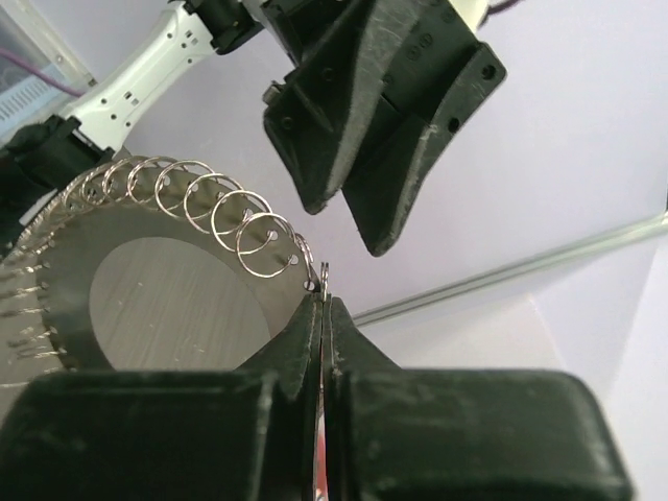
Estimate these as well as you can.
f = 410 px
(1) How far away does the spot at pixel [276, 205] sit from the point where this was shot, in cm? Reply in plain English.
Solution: The spot at pixel [276, 205] has a depth from the camera of 89.2 cm.
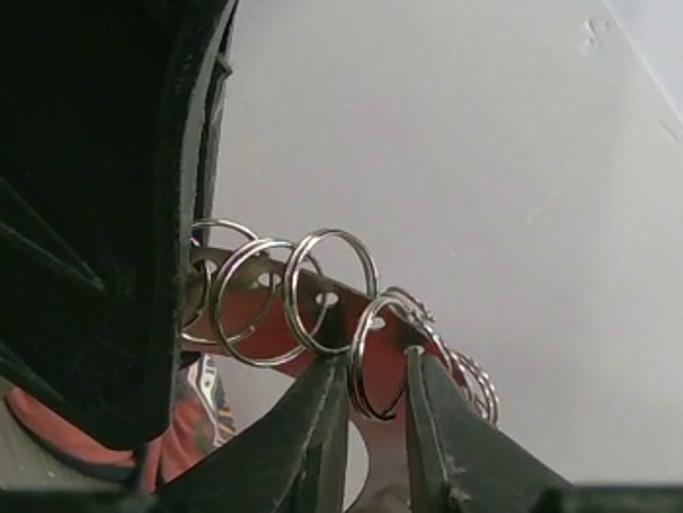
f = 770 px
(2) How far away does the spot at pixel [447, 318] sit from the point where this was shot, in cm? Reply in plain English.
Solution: The spot at pixel [447, 318] has a depth from the camera of 75.4 cm.
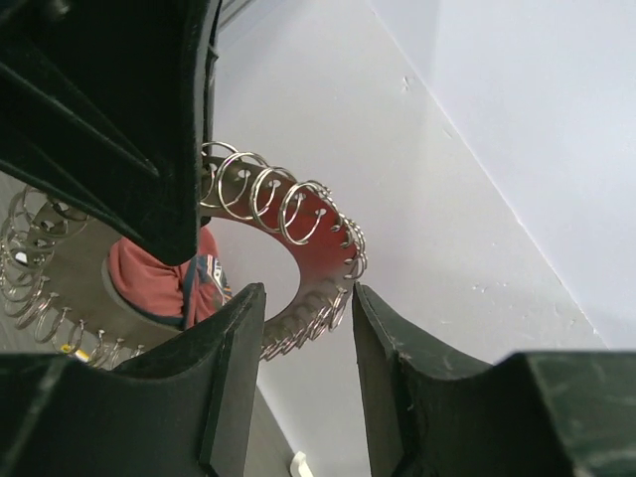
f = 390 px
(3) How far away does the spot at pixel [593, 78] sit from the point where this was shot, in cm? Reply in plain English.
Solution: The spot at pixel [593, 78] has a depth from the camera of 62.5 cm.
